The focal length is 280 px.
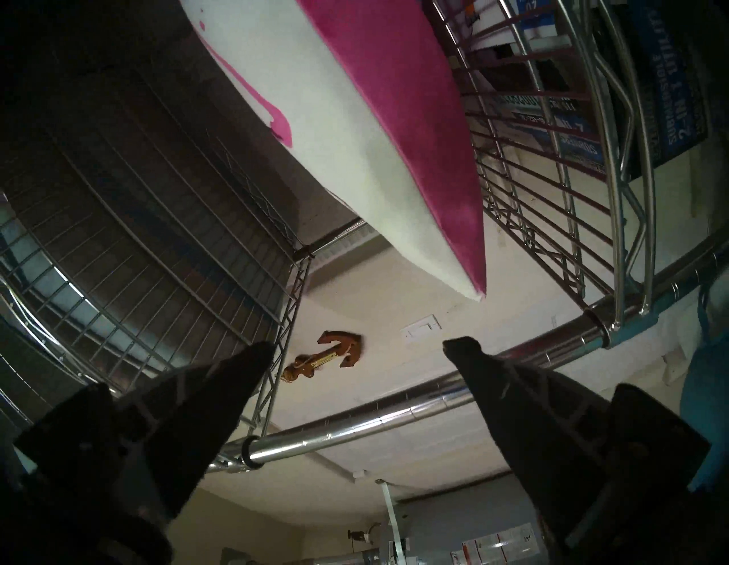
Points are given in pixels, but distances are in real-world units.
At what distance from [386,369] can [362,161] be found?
886 millimetres

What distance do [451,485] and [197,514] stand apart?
5.898ft

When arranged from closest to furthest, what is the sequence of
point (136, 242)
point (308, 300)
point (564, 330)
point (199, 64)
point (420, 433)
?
1. point (564, 330)
2. point (136, 242)
3. point (199, 64)
4. point (308, 300)
5. point (420, 433)

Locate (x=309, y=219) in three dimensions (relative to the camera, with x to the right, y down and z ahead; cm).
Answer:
(-14.3, -16.5, 73.9)

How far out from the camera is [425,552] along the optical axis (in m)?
1.28

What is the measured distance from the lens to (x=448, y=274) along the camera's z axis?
192 mm

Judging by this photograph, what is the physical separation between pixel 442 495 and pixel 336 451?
84.3 cm

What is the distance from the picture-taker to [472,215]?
0.620ft

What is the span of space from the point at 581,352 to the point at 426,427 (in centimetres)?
128.4

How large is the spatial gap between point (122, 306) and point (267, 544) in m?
2.79

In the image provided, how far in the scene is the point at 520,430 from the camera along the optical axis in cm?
7.0

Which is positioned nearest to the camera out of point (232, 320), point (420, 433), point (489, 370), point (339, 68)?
point (489, 370)

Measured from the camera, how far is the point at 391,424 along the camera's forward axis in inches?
8.22

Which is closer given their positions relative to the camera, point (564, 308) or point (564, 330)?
point (564, 330)

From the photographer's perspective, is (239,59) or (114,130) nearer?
(239,59)

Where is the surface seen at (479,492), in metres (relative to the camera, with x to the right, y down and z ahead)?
(0.714, 1.293, 1.499)

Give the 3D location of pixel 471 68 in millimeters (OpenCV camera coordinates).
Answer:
(82, -159, 186)

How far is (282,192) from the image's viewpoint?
0.67 meters

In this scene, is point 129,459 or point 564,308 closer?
point 129,459

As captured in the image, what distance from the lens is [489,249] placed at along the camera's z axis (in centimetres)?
70.6

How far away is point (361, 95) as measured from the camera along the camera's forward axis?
14.5 centimetres

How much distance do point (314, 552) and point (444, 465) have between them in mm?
1667

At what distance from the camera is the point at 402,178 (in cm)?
16.5
